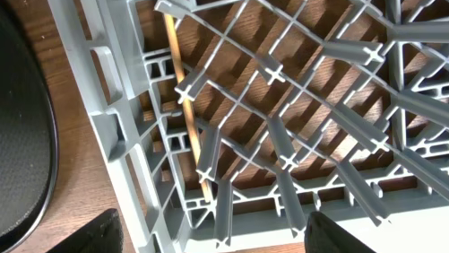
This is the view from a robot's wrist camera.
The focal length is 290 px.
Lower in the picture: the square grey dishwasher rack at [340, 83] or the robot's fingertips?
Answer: the robot's fingertips
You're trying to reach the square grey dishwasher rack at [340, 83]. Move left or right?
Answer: right
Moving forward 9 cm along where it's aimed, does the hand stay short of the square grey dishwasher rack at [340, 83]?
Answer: yes
